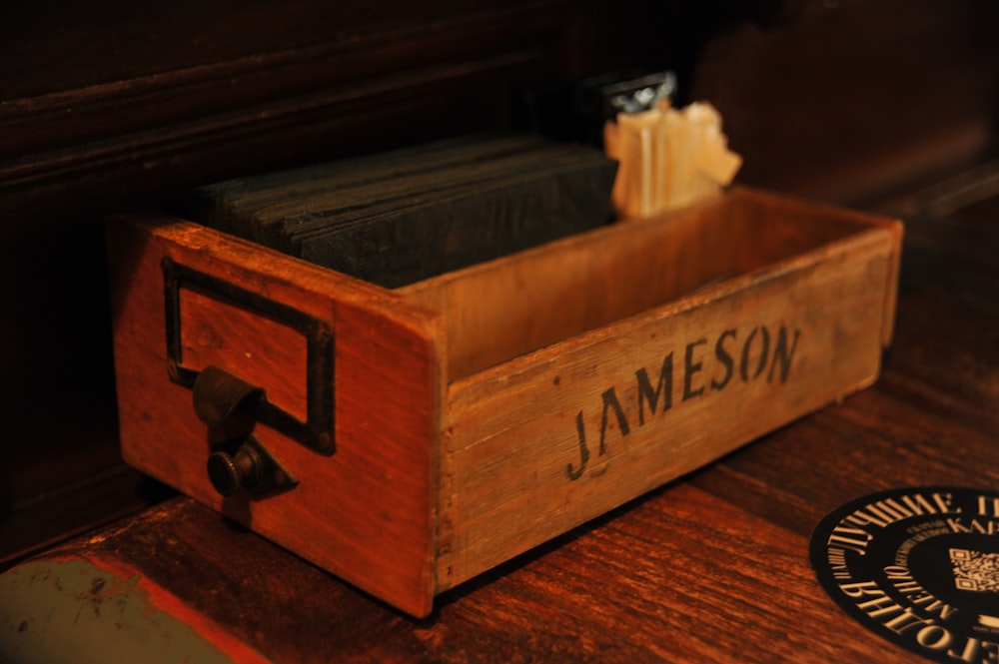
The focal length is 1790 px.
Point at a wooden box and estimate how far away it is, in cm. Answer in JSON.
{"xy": [486, 374], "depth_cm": 70.3}
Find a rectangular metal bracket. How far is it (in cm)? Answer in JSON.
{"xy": [279, 315], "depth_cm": 71.5}
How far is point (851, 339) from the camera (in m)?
0.894
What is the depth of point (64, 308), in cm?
79.0
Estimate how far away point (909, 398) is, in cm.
91.9
